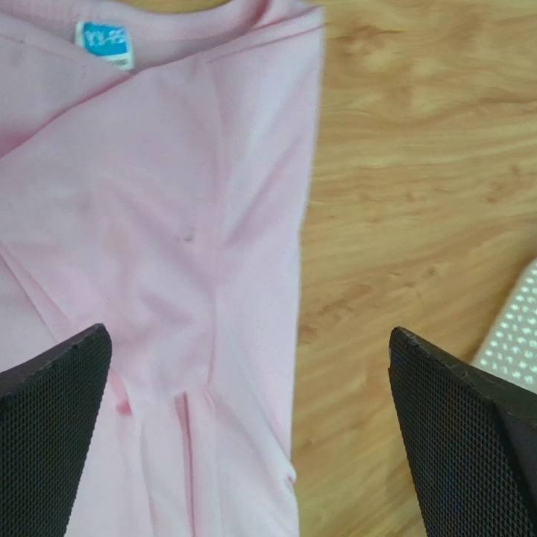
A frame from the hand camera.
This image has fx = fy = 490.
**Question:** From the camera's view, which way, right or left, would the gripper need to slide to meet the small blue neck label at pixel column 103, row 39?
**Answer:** left

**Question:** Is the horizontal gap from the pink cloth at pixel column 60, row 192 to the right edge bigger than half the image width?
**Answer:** yes

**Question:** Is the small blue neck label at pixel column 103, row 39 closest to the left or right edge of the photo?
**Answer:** left

